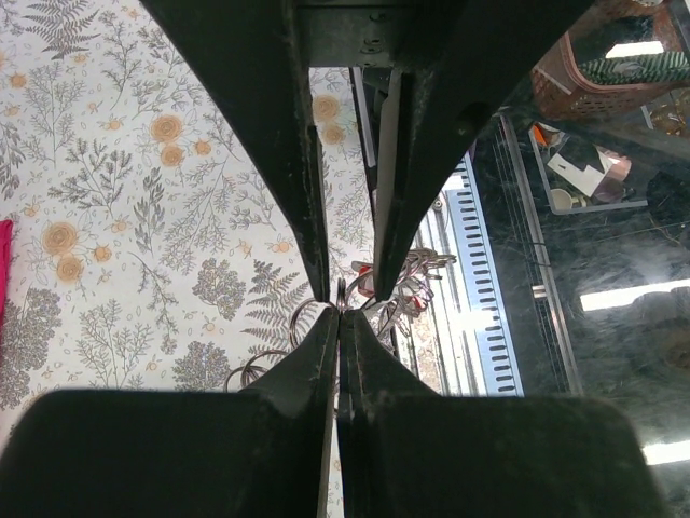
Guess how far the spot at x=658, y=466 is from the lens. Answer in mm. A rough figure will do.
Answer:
440 millimetres
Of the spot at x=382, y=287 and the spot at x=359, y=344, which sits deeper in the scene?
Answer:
the spot at x=382, y=287
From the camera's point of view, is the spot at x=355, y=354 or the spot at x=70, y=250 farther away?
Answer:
the spot at x=70, y=250
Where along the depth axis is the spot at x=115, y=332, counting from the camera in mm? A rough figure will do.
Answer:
457 millimetres
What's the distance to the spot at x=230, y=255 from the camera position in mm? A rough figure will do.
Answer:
486 millimetres
